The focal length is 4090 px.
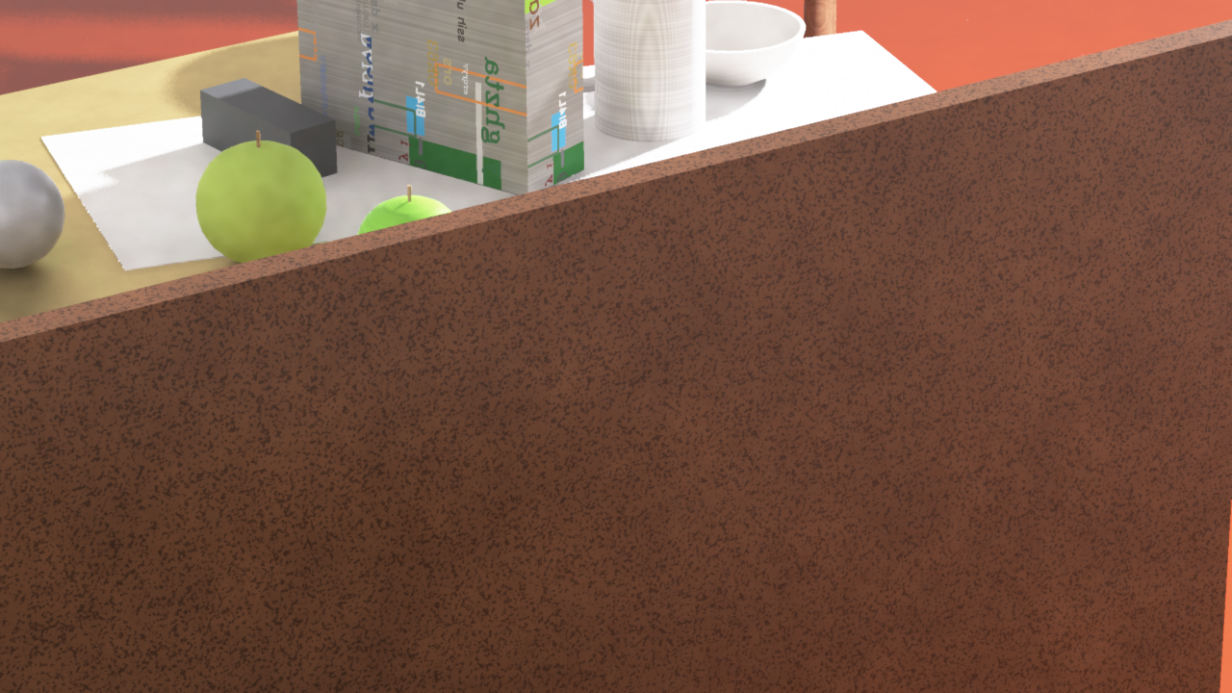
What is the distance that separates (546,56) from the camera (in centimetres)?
258.6

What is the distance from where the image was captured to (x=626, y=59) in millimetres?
2677

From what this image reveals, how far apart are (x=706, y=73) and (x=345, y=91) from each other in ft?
0.845

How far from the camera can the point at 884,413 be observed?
7.112 ft

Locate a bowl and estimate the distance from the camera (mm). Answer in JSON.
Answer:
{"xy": [748, 41], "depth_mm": 2838}

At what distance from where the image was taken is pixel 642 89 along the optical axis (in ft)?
8.798

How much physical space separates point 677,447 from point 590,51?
9.096 ft

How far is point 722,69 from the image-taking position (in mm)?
2761

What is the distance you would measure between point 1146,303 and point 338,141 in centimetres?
65.9

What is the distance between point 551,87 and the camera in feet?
8.524

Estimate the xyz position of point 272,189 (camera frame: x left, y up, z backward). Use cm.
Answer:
(20.7, 9.5, -246.8)

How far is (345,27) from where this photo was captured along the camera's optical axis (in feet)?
8.705

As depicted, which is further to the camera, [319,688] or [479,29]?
[479,29]

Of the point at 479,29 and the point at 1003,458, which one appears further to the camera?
the point at 479,29

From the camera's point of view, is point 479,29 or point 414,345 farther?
point 479,29

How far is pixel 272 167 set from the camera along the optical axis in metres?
2.474

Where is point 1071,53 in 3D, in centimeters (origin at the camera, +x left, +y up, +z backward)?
(-53.7, 34.5, -482.2)

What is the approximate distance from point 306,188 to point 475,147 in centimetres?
17.3
